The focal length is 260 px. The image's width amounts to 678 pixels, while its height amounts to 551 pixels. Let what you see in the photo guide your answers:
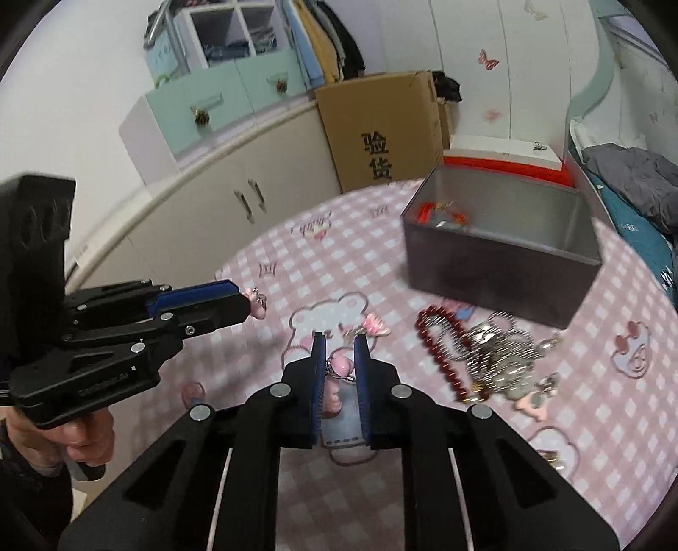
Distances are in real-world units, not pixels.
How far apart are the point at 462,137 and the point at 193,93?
137.2 centimetres

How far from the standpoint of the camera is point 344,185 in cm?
116.8

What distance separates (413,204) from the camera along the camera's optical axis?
179 mm

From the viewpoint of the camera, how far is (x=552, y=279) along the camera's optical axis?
0.12m

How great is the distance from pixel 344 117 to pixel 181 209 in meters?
0.71

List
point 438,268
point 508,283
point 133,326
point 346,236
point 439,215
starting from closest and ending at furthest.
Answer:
point 133,326, point 508,283, point 438,268, point 439,215, point 346,236

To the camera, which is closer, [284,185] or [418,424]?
[418,424]

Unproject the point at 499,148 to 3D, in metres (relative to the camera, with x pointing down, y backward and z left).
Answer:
(-0.670, -1.064, -0.850)

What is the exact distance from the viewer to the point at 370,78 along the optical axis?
74.3cm

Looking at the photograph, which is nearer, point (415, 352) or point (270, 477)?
point (270, 477)

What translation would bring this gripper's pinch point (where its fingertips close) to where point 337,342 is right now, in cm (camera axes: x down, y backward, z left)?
(1.3, -6.1, 0.1)

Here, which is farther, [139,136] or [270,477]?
[139,136]

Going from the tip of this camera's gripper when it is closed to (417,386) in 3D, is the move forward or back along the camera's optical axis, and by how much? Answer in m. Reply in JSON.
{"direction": "forward", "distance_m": 0.021}

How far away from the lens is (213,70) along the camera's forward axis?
23.27 inches

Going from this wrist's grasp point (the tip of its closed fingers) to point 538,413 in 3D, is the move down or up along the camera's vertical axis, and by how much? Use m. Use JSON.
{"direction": "down", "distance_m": 0.048}

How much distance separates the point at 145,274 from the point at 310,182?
724 millimetres

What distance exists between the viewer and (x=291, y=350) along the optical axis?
195 millimetres

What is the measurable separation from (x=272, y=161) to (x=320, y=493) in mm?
906

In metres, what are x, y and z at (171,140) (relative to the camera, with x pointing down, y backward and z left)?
(-0.400, -0.583, 0.492)

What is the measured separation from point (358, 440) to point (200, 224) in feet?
2.25

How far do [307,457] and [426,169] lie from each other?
103.8cm

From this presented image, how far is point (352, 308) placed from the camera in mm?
210

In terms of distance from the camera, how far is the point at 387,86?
733mm

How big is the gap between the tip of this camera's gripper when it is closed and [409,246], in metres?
0.09

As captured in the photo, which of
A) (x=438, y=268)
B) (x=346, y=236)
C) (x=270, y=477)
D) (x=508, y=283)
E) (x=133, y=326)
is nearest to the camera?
(x=270, y=477)

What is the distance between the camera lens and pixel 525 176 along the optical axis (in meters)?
0.98

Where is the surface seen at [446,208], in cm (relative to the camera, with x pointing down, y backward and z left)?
(-6.6, -23.3, -10.5)
